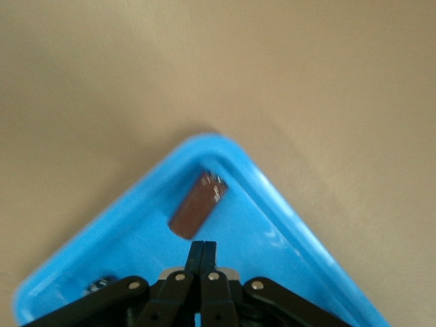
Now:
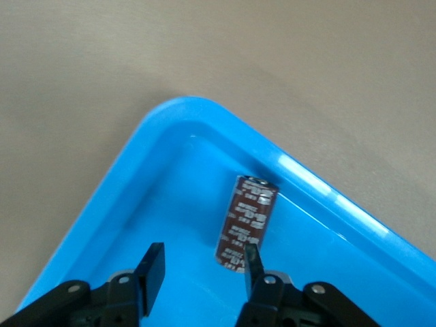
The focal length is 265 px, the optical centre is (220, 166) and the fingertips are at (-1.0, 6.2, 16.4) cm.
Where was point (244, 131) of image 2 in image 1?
[253, 169]
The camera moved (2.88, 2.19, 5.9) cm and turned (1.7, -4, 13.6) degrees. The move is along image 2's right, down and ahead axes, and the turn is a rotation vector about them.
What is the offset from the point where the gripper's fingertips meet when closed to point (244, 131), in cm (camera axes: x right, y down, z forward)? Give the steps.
In image 1: (253, 169)
Lens distortion: small
Without the rotation = (253, 169) rotated by (-1.7, 4, -13.6) degrees = (273, 167)
Parallax in y = 167 - 131 = 36 px
Pixels from centre = 167 - 166 = 1 px
Depth = (focal length * move down - pixels from centre * move ahead) / parallax = (265 * 2.19 - 1 * 5.9) / 36 = (580.35 - 5.9) / 36 = 574.45 / 36 = 16.0 cm
Right of the camera = (x - centre x) * depth / focal length = (244 - 220) * 16.0 / 265 = 1.4 cm
Down from the camera = (y - centre y) * depth / focal length = (131 - 166) * 16.0 / 265 = -2.1 cm
From the fingertips = (right, down, depth) - fingertips = (1.4, -2.1, 16.0) - (-1.0, 6.2, 16.4) = (2.4, -8.3, -0.4) cm
Would closing now pinch that exact spot? no
